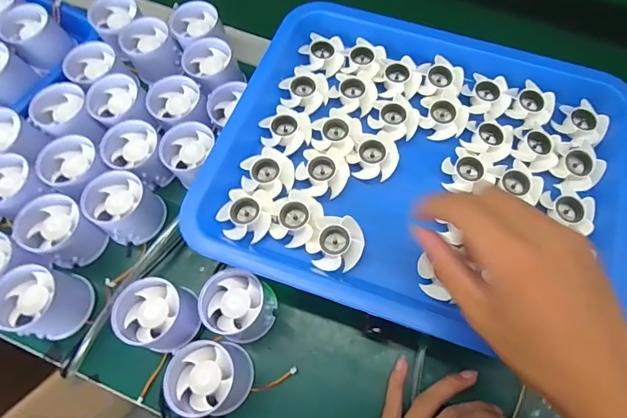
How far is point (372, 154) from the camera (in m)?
0.350
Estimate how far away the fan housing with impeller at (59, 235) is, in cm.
38.0
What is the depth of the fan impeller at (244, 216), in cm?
33.7
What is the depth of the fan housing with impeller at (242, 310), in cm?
35.6
